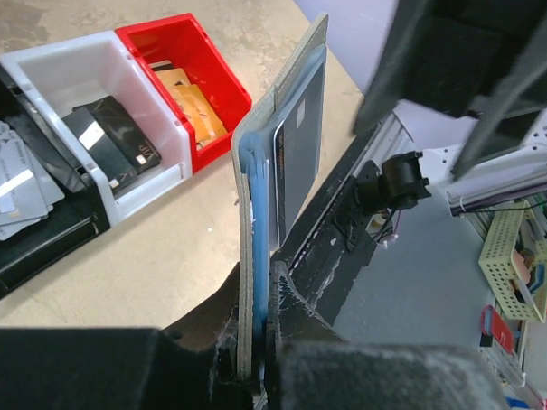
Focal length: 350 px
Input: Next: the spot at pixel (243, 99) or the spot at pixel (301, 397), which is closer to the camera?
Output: the spot at pixel (301, 397)
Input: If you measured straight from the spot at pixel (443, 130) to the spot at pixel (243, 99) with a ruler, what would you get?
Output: 55.6 centimetres
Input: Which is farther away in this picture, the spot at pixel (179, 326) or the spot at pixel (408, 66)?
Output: the spot at pixel (408, 66)
